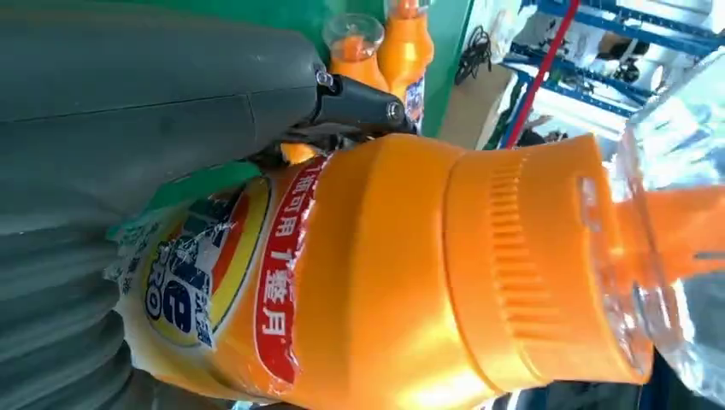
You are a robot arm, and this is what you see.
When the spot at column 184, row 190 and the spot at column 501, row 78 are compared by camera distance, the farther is the spot at column 501, row 78.
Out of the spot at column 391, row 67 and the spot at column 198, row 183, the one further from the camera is the spot at column 391, row 67.
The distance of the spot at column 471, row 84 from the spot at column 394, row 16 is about 47.8 centimetres.
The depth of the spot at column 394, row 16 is 41.4 centimetres.
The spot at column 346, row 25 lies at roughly 36.1 centimetres from the camera.
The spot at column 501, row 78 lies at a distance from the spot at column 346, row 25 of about 61.0 centimetres.
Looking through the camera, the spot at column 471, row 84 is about 84.0 centimetres away.
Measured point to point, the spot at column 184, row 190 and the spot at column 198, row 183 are 1.5 centimetres apart.
